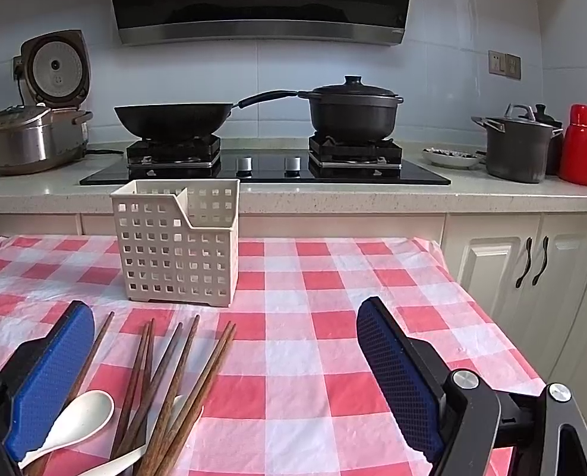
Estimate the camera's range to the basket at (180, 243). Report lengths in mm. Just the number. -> 416
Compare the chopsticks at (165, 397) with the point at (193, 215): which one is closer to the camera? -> chopsticks at (165, 397)
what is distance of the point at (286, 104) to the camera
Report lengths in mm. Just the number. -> 1157
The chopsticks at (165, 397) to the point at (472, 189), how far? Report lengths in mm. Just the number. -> 703
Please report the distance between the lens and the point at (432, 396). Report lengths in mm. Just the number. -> 76
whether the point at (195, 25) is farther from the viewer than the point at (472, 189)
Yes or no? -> Yes.
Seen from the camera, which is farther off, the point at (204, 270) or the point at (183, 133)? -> point at (183, 133)
